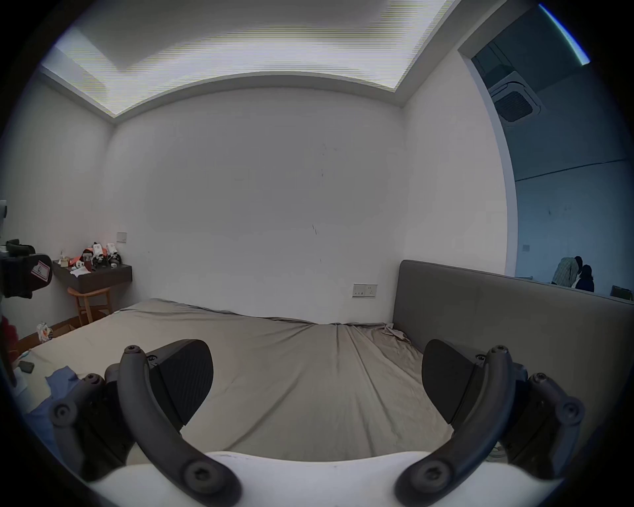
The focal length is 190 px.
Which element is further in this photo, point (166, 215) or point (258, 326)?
point (166, 215)

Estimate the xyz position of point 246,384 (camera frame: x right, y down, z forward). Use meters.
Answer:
(-0.263, 0.488, 0.565)

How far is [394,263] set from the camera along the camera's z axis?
1203mm

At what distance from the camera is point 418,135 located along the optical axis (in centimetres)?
106.0

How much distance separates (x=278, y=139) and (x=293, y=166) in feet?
0.83

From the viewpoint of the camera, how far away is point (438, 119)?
2.742ft

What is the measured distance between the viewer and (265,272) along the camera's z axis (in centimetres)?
123.7

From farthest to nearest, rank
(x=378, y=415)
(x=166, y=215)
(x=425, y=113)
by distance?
(x=166, y=215) → (x=425, y=113) → (x=378, y=415)

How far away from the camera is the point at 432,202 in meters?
1.02

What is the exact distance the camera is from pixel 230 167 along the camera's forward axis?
1.19m

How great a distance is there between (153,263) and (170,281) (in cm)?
27.5

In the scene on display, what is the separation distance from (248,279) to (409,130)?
1609mm

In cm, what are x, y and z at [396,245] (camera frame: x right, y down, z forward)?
(53.6, -5.6, 119.4)

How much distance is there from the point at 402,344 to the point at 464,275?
1.769 feet

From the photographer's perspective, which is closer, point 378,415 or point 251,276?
point 378,415

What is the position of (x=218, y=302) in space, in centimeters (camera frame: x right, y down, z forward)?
(-74.6, 36.4, 126.6)

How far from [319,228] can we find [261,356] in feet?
2.71

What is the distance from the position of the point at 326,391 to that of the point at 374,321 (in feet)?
2.46

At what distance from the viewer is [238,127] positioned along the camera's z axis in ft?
3.82

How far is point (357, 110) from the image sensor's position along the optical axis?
1.13m

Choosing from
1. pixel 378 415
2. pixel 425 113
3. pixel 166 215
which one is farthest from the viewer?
pixel 166 215

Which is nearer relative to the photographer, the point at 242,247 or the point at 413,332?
the point at 413,332

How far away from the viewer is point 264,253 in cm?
122.9
